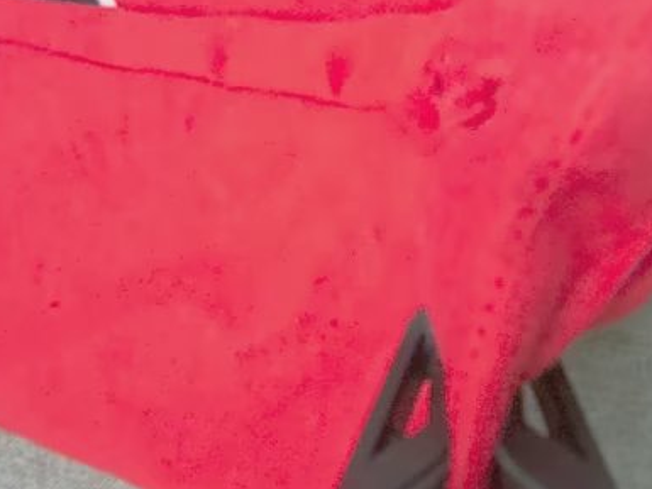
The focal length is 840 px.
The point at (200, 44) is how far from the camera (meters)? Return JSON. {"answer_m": 0.154}
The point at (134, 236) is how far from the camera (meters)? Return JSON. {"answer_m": 0.160}
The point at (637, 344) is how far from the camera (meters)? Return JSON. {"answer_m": 0.122}
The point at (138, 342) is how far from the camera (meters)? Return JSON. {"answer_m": 0.160}
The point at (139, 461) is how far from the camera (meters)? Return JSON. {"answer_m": 0.162}
